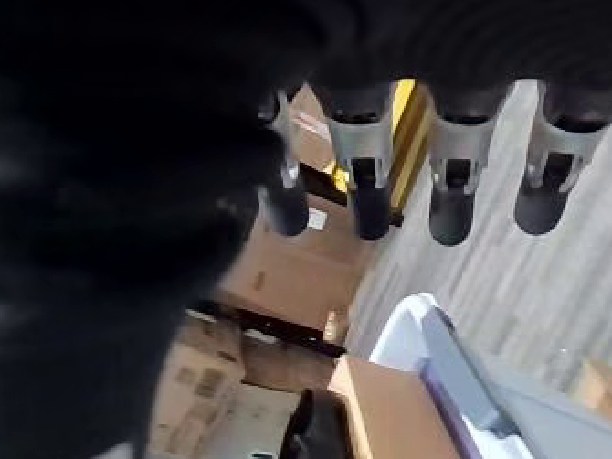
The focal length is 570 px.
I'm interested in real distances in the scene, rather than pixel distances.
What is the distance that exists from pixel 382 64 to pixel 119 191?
0.05 m

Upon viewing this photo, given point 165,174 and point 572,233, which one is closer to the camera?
point 165,174

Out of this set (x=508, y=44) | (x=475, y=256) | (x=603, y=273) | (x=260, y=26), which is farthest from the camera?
(x=475, y=256)

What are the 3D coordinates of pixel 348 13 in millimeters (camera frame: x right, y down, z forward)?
(6, -27, 75)

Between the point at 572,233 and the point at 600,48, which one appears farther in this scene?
the point at 572,233

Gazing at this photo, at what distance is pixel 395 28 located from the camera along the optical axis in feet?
0.29

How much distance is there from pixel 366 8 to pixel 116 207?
4.0 cm

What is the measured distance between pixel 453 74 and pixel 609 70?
2.7 centimetres

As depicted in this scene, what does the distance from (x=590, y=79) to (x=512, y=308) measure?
99.6 cm

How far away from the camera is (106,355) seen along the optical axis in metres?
0.08

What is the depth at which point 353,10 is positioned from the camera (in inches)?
2.97

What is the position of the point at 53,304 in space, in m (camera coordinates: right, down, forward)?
(-0.030, 0.009, 0.072)

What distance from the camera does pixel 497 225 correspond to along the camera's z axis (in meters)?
1.15

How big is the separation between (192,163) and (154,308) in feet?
0.07

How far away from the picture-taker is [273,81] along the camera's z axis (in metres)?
0.08

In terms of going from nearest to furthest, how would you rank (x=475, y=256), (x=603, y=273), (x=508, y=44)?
(x=508, y=44)
(x=603, y=273)
(x=475, y=256)

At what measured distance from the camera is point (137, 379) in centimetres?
8.9

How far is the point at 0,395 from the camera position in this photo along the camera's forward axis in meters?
0.08

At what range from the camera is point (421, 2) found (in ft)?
0.28

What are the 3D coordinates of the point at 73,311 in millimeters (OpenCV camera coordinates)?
(-28, 10, 74)

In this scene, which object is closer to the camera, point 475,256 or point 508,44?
point 508,44

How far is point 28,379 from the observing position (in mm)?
77
